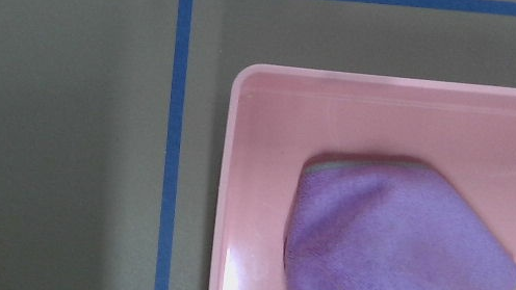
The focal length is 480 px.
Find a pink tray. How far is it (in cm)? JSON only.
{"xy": [291, 114], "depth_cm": 34.9}
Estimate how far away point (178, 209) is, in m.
0.349
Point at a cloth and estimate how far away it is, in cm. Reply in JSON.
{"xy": [384, 238], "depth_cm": 30.3}
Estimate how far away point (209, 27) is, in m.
0.349
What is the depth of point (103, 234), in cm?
34.6
